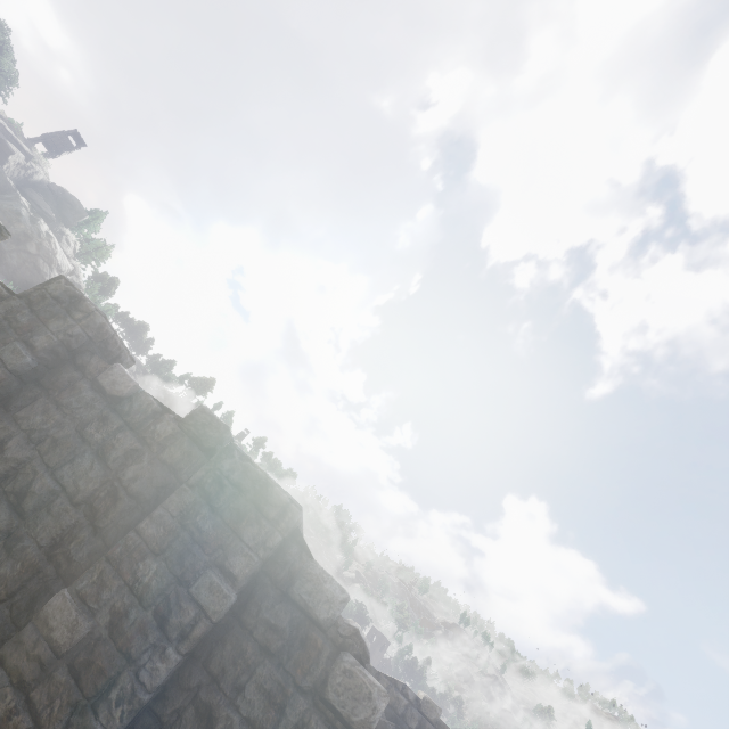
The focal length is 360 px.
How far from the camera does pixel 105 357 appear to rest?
5.99 m

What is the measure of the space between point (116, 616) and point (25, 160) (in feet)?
262

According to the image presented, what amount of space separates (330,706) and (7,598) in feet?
11.6

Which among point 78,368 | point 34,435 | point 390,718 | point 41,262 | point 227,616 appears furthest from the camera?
point 41,262

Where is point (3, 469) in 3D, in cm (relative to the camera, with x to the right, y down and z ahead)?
(-446, 130, 451)

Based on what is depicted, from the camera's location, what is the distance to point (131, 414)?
5113mm

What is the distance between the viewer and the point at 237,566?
3.87 m

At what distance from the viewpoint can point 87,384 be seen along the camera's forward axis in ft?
17.4

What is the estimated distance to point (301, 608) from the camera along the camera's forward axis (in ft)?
13.3

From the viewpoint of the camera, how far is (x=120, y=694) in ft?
10.5

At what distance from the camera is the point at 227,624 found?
389 centimetres

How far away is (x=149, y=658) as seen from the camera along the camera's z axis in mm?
3365

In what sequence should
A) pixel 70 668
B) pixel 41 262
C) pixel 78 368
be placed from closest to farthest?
pixel 70 668 < pixel 78 368 < pixel 41 262

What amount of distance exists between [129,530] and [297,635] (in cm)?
229

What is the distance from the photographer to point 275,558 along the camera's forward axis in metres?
4.30

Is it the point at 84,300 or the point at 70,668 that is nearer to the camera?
the point at 70,668

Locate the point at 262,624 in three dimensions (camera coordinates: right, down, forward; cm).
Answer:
(-110, 281, 393)

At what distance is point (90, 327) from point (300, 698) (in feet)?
18.2

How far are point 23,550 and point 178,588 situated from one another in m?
1.94

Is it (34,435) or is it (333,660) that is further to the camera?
(34,435)

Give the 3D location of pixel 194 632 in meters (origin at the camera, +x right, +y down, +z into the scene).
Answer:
(-1.64, 2.59, 3.51)

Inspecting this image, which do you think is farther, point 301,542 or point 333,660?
point 301,542

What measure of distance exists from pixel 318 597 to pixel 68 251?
82481mm
